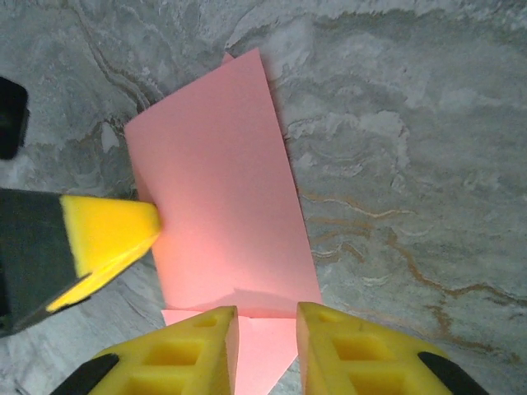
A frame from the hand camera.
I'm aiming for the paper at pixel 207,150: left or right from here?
Left, I think.

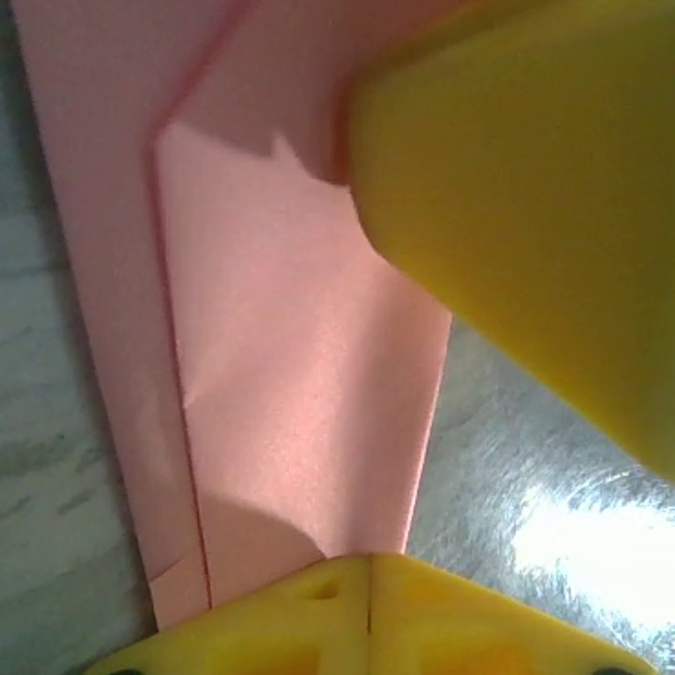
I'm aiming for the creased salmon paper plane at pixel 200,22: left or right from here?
Left, I think.

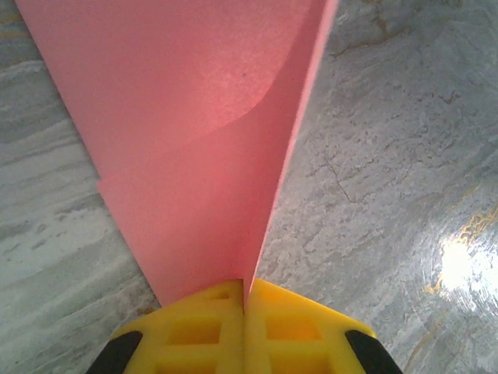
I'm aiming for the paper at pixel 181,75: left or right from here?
Left, I think.

